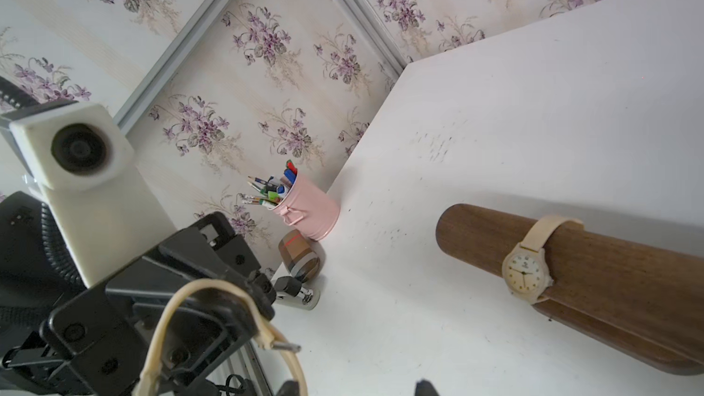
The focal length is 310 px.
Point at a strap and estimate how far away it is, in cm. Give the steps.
Position in the image: (548, 223)
Edge pixels: (519, 244), (572, 218)
Size in pixels = √((572 − 519)² + (244 − 218)²) = 59 px
Real size ≈ 4.1 cm
Distance = focal length × real size / size in pixels = 310 × 4.1 / 59 = 21.5 cm
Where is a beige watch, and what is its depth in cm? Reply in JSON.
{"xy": [526, 272], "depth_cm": 22.8}
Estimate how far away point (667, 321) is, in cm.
16.9
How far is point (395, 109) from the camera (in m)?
0.71
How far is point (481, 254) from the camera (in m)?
0.27
